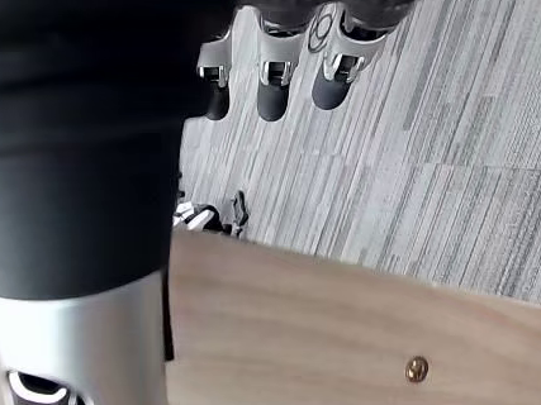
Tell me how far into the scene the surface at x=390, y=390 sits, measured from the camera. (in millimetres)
191 mm.

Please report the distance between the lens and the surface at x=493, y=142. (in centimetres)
87.4 cm.

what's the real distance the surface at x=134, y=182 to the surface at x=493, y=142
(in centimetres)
95.7 cm.

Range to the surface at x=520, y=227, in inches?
31.0 in.

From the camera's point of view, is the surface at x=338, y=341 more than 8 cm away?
Yes.

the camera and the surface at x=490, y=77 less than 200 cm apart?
Yes.

